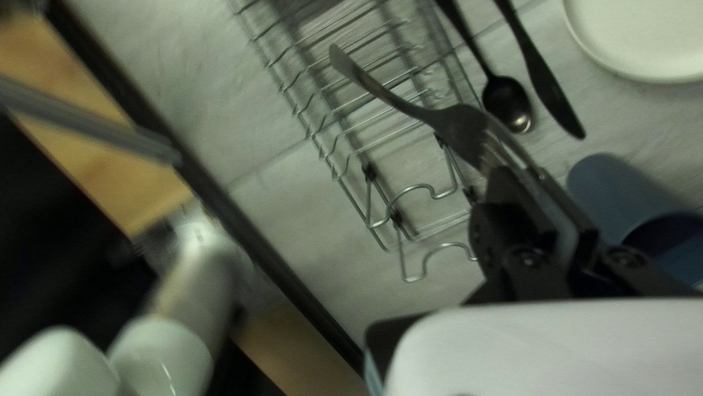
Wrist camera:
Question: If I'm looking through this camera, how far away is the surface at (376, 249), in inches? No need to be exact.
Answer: 23 in

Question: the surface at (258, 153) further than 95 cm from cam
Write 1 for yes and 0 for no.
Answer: 0

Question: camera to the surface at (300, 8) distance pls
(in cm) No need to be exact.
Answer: 46 cm

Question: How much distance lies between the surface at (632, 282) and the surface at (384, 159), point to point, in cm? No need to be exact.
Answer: 43 cm

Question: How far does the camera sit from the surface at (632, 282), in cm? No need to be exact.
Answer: 11 cm

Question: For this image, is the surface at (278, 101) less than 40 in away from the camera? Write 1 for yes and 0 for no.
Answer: 1

